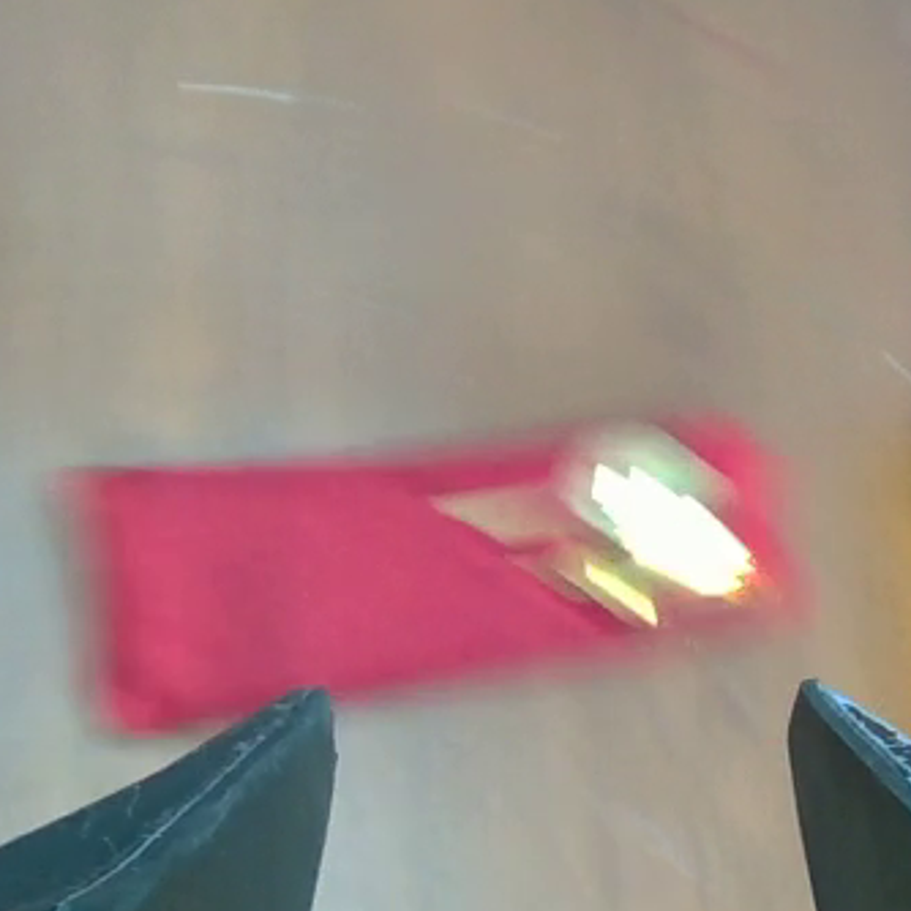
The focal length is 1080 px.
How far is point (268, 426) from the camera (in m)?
0.362
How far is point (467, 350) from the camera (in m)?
0.399
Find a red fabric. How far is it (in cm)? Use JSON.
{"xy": [249, 585], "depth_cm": 34.2}
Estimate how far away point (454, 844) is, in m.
0.358
